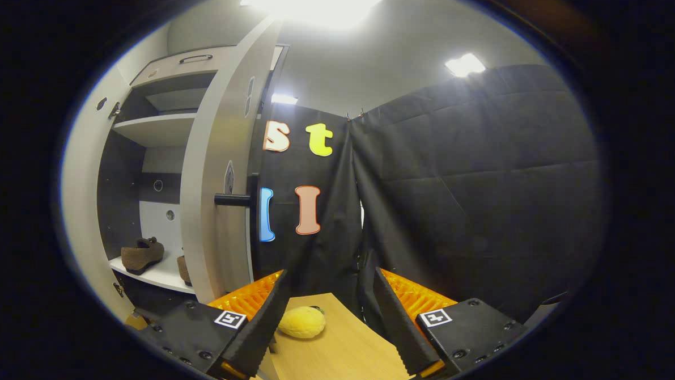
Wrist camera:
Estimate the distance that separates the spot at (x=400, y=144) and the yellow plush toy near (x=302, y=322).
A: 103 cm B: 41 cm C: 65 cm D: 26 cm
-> A
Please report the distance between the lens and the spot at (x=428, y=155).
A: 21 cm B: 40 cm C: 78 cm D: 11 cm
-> C
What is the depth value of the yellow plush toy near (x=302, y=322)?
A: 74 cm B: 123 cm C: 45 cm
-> C
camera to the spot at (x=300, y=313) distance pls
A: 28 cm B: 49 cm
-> B
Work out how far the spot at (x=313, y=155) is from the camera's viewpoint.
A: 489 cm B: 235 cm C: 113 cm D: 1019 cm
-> C
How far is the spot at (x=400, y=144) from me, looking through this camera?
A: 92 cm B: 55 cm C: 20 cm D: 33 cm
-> A
